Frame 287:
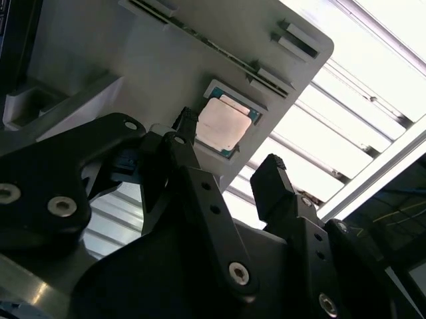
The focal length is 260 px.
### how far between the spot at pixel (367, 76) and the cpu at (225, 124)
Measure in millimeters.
Roughly 132 mm.

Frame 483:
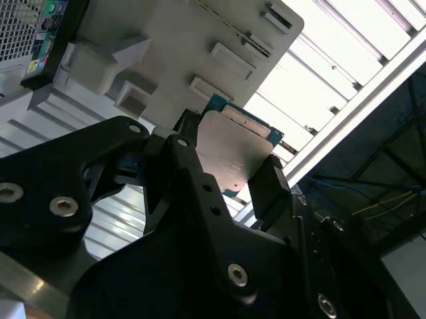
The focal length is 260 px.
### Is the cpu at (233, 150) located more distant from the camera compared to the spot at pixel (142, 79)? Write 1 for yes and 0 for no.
0

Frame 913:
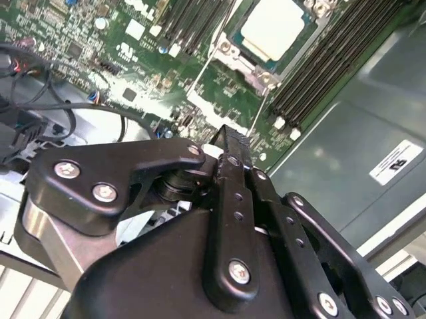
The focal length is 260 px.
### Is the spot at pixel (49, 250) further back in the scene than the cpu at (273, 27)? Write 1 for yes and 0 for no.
0

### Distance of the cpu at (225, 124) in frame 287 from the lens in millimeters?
I'd say 234 mm.

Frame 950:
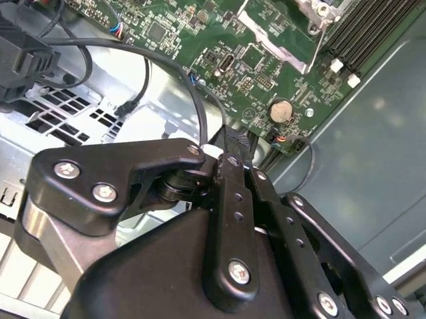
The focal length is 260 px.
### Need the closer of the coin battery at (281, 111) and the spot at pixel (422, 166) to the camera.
The spot at pixel (422, 166) is nearer.

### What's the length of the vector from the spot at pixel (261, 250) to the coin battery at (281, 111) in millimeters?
Around 171 mm.

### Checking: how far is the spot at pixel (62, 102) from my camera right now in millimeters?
Close to 209 mm.

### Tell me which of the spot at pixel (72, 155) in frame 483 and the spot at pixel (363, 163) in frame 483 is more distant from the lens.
The spot at pixel (363, 163) in frame 483 lies farther out.

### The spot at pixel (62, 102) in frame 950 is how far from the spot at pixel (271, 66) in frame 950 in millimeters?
roughly 174 mm

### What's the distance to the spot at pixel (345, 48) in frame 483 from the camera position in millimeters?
About 317 mm from the camera.

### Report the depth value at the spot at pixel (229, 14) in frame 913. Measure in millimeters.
Somewhere near 223 mm.

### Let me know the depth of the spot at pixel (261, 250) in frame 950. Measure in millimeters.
I'd estimate 85 mm.

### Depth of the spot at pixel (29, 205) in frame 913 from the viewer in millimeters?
Roughly 70 mm from the viewpoint.

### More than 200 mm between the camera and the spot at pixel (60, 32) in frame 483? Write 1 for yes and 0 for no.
1

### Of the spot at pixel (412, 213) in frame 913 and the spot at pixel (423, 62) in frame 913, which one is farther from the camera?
The spot at pixel (423, 62) in frame 913 is deeper.

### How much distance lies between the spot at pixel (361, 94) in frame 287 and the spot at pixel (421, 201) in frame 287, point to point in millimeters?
approx 1361 mm

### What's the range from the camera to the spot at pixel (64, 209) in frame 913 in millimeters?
Roughly 66 mm from the viewpoint.

